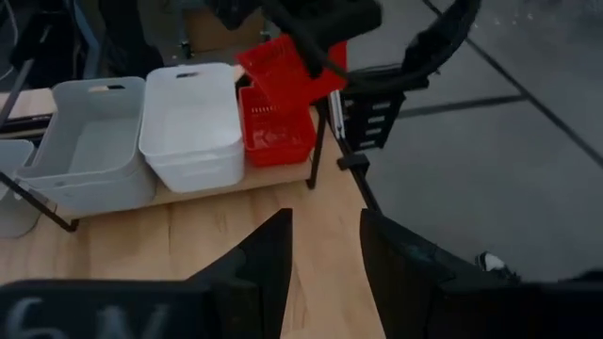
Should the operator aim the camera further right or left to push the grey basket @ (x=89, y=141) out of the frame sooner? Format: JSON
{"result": "right"}
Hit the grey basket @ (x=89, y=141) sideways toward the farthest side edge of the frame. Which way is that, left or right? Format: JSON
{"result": "right"}
